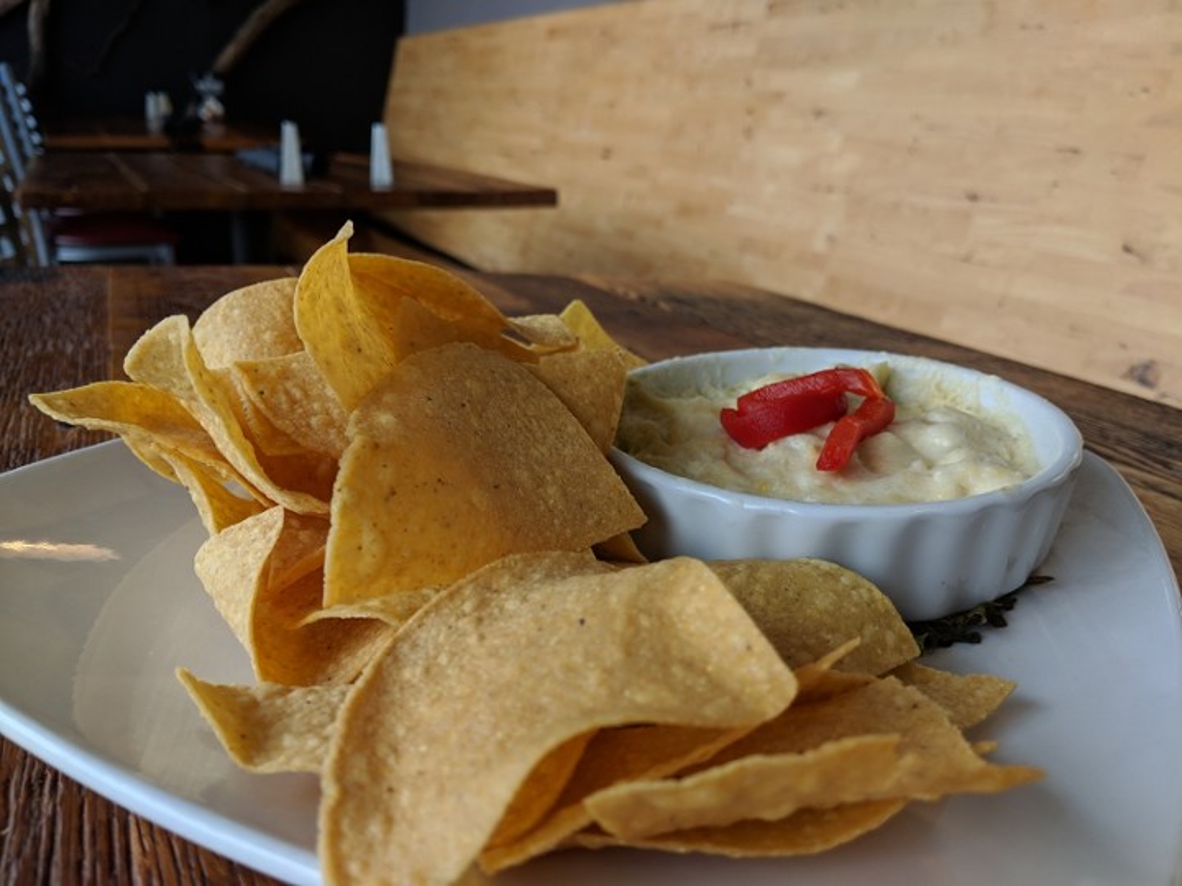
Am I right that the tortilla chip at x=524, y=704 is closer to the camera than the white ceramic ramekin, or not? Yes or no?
Yes

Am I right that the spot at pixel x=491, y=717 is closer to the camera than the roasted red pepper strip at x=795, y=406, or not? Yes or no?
Yes

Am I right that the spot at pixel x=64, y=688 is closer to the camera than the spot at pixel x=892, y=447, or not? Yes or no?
Yes

